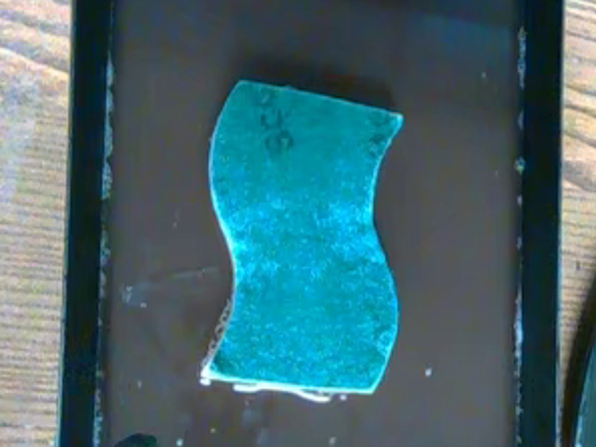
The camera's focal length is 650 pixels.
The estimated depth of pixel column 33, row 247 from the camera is 28.2 centimetres.
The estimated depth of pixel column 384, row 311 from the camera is 27.6 centimetres.
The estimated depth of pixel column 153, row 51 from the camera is 28.2 centimetres.
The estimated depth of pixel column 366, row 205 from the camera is 28.1 centimetres.
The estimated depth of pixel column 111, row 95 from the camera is 27.8 centimetres.
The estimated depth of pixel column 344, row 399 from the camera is 27.8 centimetres.
